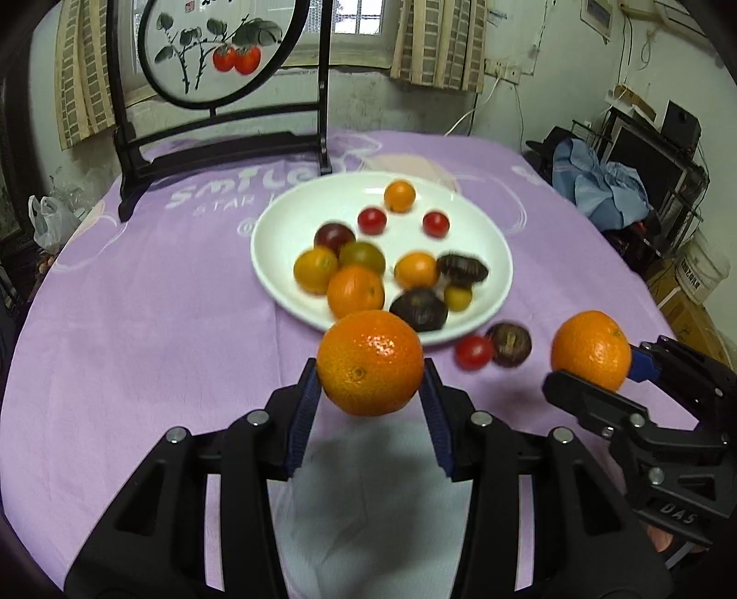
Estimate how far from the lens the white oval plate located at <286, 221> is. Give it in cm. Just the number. 28.7
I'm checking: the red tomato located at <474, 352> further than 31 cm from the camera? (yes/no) No
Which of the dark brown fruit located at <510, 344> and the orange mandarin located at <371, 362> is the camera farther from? dark brown fruit
